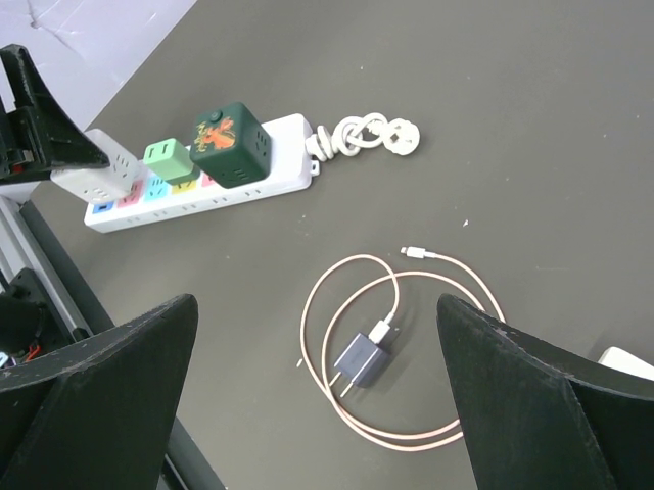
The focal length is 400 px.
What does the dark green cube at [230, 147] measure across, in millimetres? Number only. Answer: 79
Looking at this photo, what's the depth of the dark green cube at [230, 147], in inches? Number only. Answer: 14.0
